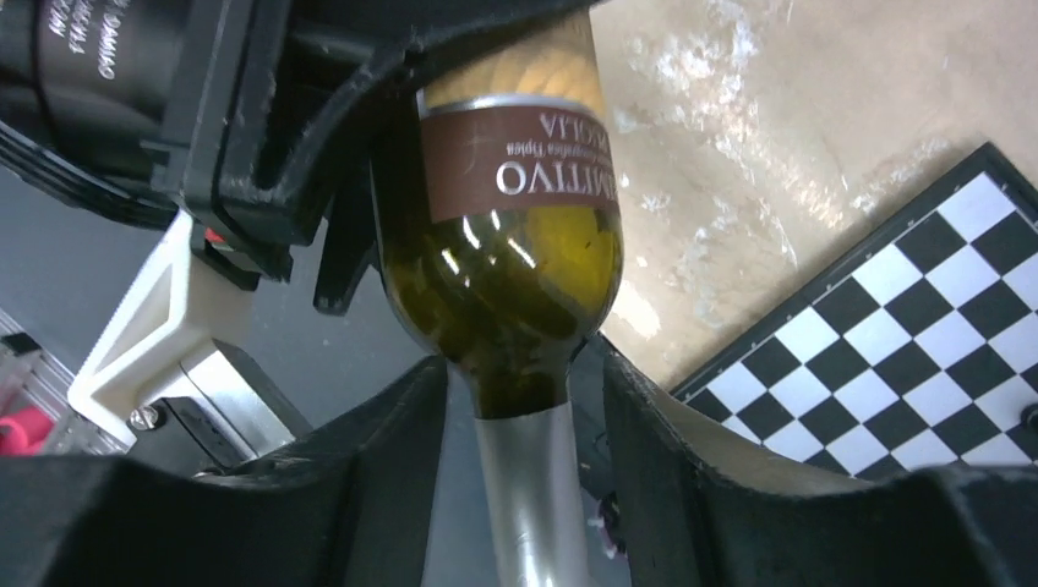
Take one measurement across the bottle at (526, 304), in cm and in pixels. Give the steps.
True span ~ 5.9 cm
Opposite edges: (402, 318), (615, 295)
Apparent span = sqrt((615 - 402)**2 + (318 - 295)**2) = 214 px
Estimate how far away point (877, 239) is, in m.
0.398
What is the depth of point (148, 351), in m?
0.124
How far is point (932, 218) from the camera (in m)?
0.386
